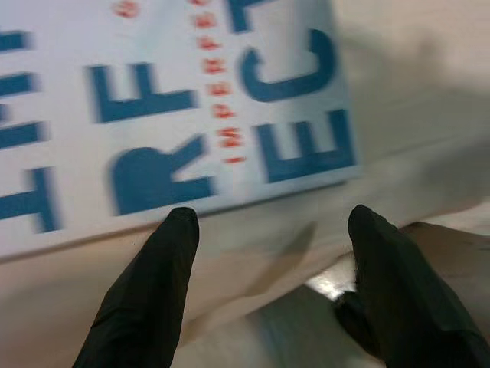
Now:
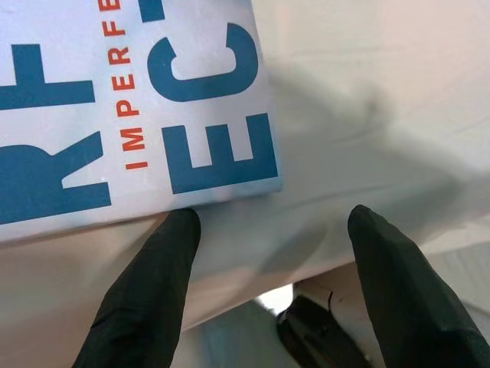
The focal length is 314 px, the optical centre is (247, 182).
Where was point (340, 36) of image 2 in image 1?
out of view
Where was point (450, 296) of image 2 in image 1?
on the gripper
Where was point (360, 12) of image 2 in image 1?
out of view
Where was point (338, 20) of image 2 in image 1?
out of view
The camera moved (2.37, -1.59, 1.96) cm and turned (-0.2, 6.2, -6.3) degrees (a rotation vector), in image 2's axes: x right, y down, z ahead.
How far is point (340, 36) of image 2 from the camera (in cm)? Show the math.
In image 1: out of view, so can't triangulate
Depth by eye ≈ 13.2 cm
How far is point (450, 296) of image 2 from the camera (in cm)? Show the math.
In image 1: it moves with the camera, so can't triangulate
Depth by eye ≈ 6.5 cm
